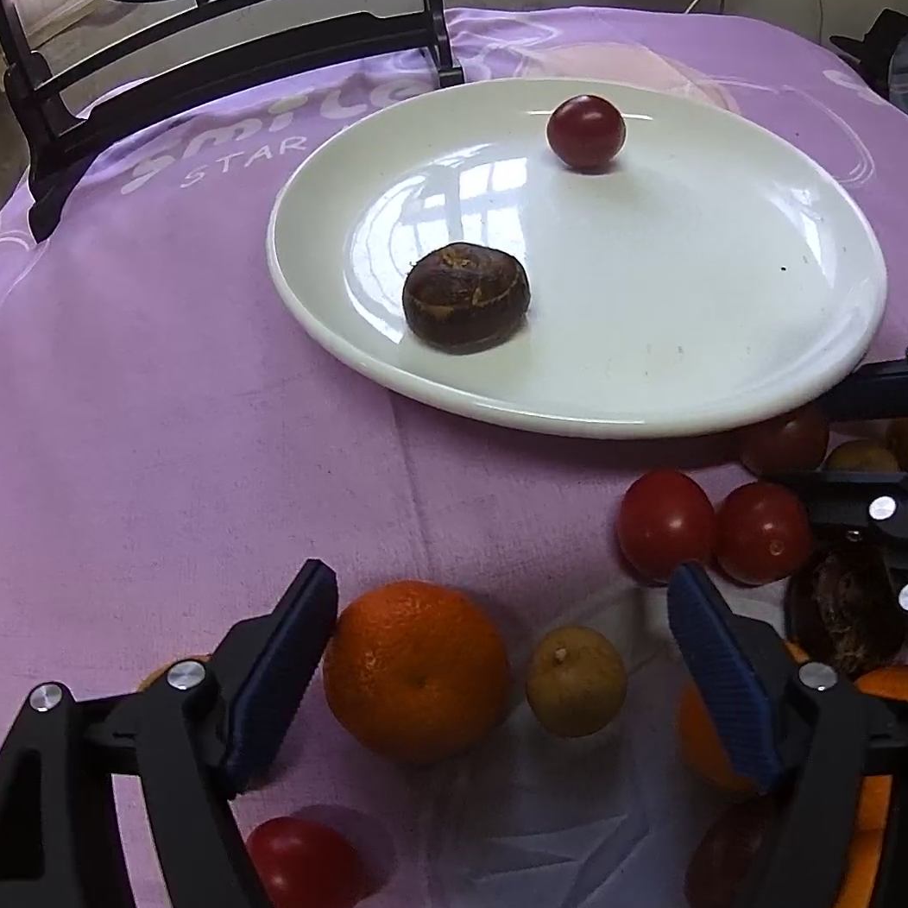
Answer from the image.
If someone blew on the white plate at pixel <708, 284> from the side facing the middle of the photo, which way would it drift in the image, left or right? Right
If the red tomato at pixel <665, 526> tows the brown wrinkled fruit at pixel <468, 292> behind it, which way is the pair heading in the image, right or left? Right
Trading the positions of the red tomato at pixel <665, 526> and the brown wrinkled fruit at pixel <468, 292>, which of them, the brown wrinkled fruit at pixel <468, 292> or the red tomato at pixel <665, 526>, moves to the right? The brown wrinkled fruit
